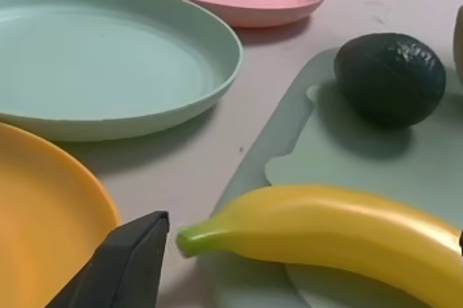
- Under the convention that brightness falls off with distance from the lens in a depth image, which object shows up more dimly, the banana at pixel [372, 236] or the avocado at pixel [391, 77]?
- the avocado
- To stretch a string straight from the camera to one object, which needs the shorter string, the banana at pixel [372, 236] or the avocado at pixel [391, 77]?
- the banana
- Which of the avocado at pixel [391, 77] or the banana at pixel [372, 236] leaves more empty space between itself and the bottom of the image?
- the avocado
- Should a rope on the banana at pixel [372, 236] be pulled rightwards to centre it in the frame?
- no
